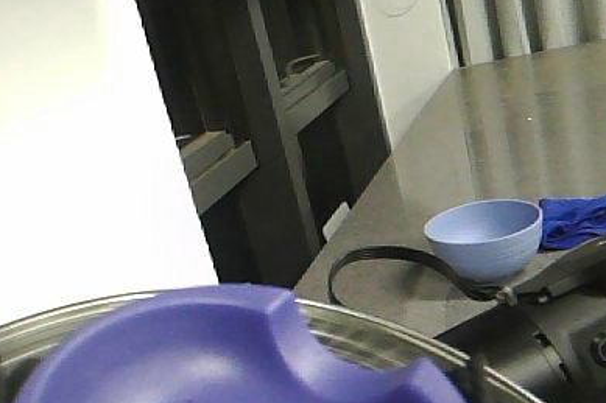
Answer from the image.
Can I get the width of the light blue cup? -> Just about 0.130 m.
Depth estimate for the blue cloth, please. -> The depth is 1.035 m.
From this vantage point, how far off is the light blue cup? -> The light blue cup sits about 0.915 m away.
